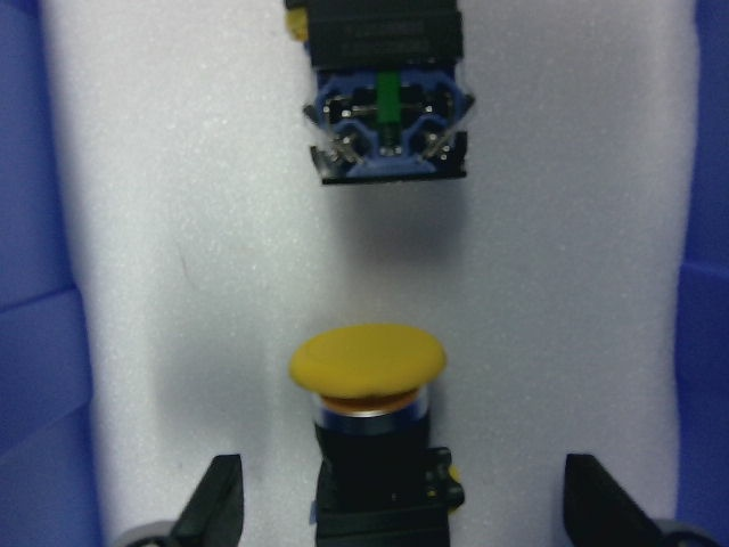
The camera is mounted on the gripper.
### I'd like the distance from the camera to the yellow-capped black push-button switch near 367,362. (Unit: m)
About 0.129 metres

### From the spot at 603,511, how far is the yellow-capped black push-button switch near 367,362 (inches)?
About 2.5 inches

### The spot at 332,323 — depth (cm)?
About 15.1 centimetres

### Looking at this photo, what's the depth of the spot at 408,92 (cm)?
About 11.2 centimetres

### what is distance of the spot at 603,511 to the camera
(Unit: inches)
About 4.8 inches

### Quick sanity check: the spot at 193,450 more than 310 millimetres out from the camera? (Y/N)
N

